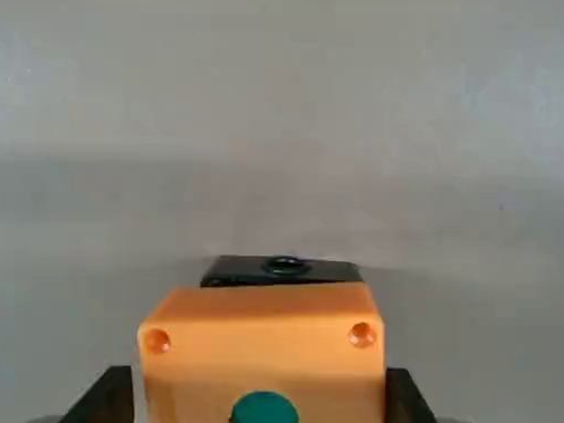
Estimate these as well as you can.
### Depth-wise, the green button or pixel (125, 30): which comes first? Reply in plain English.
Looking at the green button and pixel (125, 30), what sits nearer the lens is the green button.

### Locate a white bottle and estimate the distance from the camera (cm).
I don't see any white bottle in this image.

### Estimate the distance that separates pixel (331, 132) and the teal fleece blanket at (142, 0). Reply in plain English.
I can't spot any teal fleece blanket.

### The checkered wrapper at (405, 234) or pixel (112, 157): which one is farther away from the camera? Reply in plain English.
I can't find the checkered wrapper in this picture.

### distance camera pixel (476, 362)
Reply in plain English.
In camera coordinates, pixel (476, 362) has a depth of 21.2 centimeters.

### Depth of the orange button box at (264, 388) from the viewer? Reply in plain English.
Relative to the camera, the orange button box at (264, 388) sits at a depth of 13.0 centimeters.

